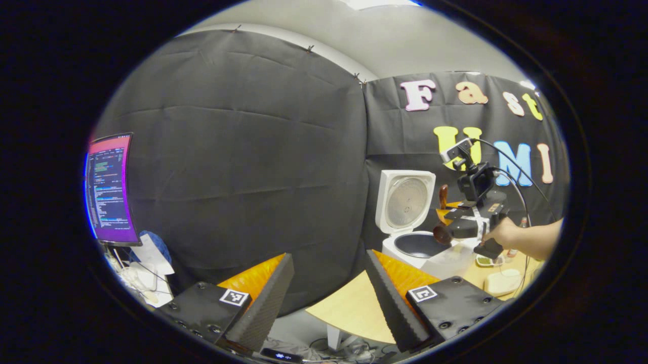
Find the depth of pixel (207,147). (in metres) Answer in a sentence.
Relative to the camera, pixel (207,147) sits at a depth of 0.539 m.

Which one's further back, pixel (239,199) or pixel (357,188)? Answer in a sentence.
Given pixel (239,199) and pixel (357,188), the farther one from the lens is pixel (357,188).

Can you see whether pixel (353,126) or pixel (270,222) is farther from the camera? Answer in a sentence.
Ranking pixel (353,126) and pixel (270,222) by depth, the farther comes out as pixel (353,126).

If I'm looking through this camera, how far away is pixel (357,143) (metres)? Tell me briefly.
The camera's distance to pixel (357,143) comes out to 1.174 m.

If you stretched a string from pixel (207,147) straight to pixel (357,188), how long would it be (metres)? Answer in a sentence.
A string stretched from pixel (207,147) to pixel (357,188) would measure 0.998 m.

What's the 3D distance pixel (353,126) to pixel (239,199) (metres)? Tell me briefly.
The distance separating pixel (353,126) and pixel (239,199) is roughly 0.969 m.

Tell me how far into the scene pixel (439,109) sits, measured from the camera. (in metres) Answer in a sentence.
Relative to the camera, pixel (439,109) sits at a depth of 0.840 m.

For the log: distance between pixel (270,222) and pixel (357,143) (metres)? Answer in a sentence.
The actual distance between pixel (270,222) and pixel (357,143) is close to 0.877 m.

